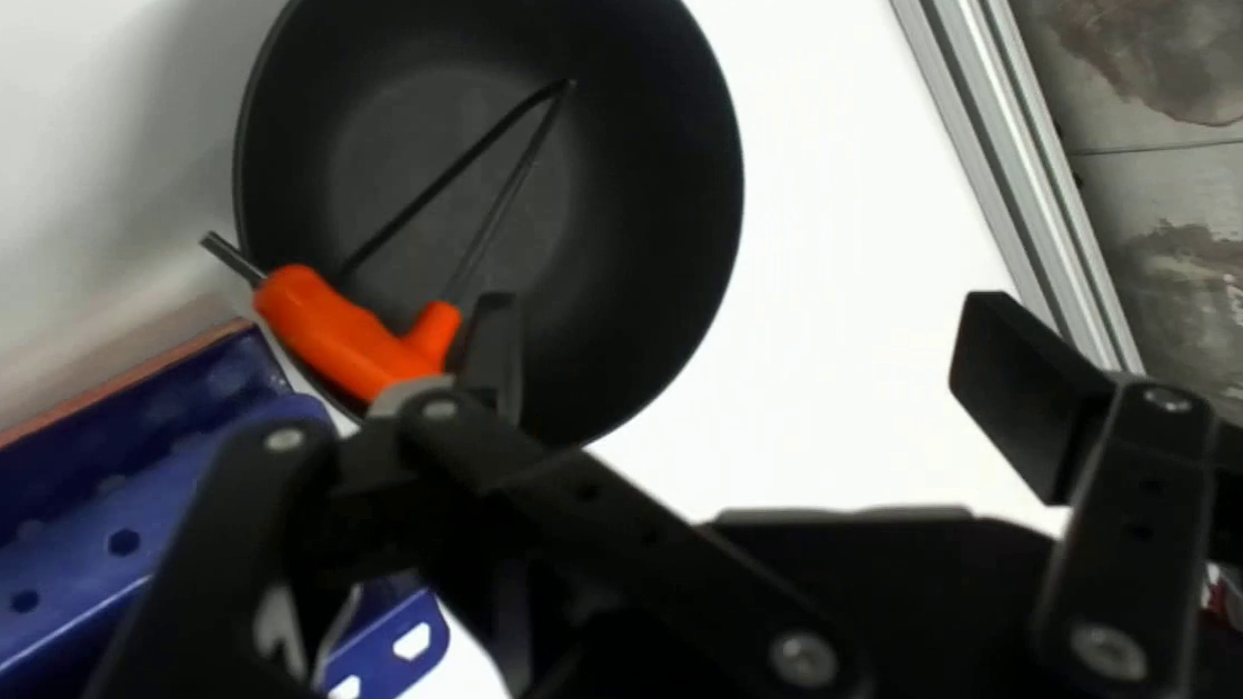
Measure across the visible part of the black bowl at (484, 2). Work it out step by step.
Physical size ~ 17.3 cm
Opposite edges: (286, 8), (727, 282)
Size in pixels = sqrt((727 - 286)**2 + (282 - 8)**2) = 519 px
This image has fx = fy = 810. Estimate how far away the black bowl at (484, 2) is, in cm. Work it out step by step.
Distance = focal length * physical size / size in pixels = 810 * 17.3 / 519 = 27.0 cm
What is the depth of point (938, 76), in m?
0.421
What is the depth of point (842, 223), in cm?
42.5
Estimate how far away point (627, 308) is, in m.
0.326
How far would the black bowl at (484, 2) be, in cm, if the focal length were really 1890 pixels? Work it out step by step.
Distance = focal length * physical size / size in pixels = 1890 * 17.3 / 519 = 63.0 cm
